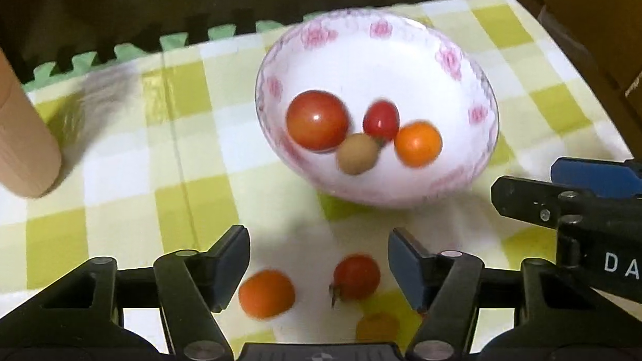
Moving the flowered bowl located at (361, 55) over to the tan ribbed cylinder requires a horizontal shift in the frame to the left.
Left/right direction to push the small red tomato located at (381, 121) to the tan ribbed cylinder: left.
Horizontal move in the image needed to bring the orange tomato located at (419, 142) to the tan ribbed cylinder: left.
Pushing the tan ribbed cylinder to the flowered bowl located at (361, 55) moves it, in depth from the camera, farther
